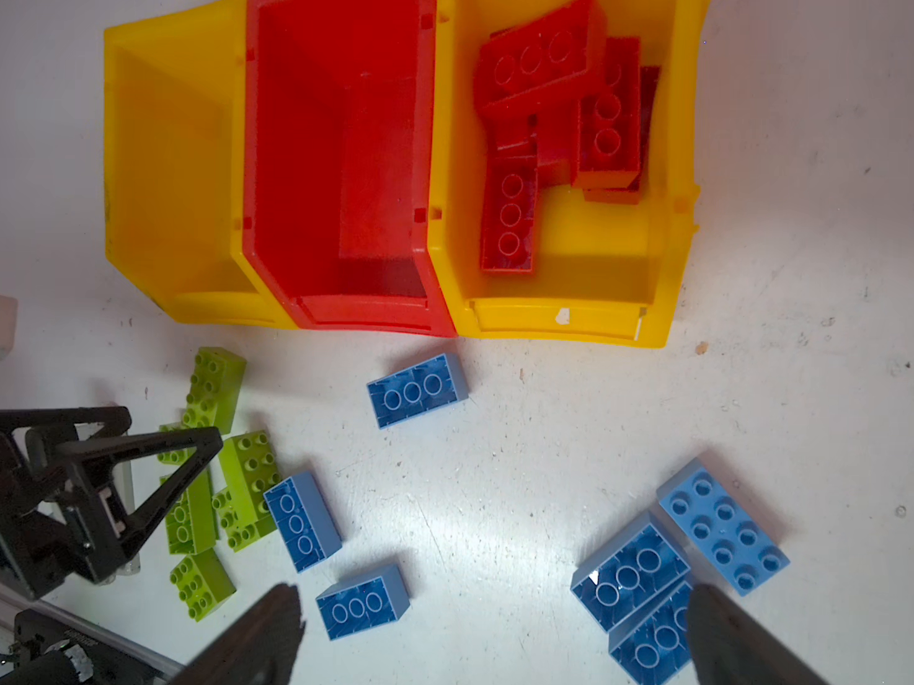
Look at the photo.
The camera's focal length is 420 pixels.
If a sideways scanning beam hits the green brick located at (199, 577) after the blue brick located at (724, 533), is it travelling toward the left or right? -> left
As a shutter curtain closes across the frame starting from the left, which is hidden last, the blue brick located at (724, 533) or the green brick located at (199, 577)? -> the blue brick
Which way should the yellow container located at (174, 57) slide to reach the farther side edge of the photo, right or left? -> right
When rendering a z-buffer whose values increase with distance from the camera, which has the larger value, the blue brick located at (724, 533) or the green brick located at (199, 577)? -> the green brick
